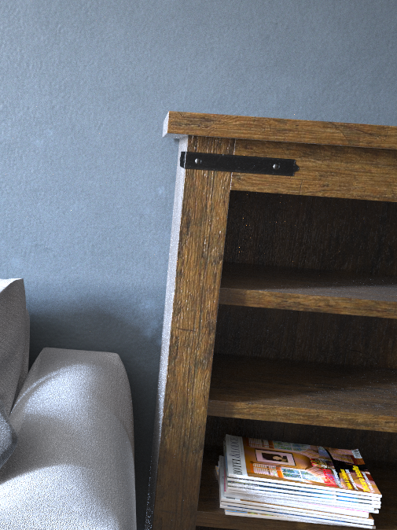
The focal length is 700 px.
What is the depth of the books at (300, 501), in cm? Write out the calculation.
Edge pixels: (221, 495), (378, 505)
Actual size ≈ 34.6 cm
Apparent size = √((378 − 221)² + (505 − 495)²) = 157 px
Distance from the camera = focal length × actual size ÷ apparent size = 700 × 34.6 ÷ 157 = 154.3 cm
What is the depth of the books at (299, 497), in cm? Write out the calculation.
Edge pixels: (223, 489), (377, 509)
Actual size ≈ 34.2 cm
Apparent size = √((377 − 223)² + (509 − 489)²) = 155 px
Distance from the camera = focal length × actual size ÷ apparent size = 700 × 34.2 ÷ 155 = 154.5 cm
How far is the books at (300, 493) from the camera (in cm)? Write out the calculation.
Edge pixels: (226, 487), (379, 505)
Actual size ≈ 33.9 cm
Apparent size = √((379 − 226)² + (505 − 487)²) = 154 px
Distance from the camera = focal length × actual size ÷ apparent size = 700 × 33.9 ÷ 154 = 154.1 cm
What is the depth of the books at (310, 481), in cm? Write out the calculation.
Edge pixels: (219, 472), (379, 490)
Actual size ≈ 35.3 cm
Apparent size = √((379 − 219)² + (490 − 472)²) = 161 px
Distance from the camera = focal length × actual size ÷ apparent size = 700 × 35.3 ÷ 161 = 153.5 cm
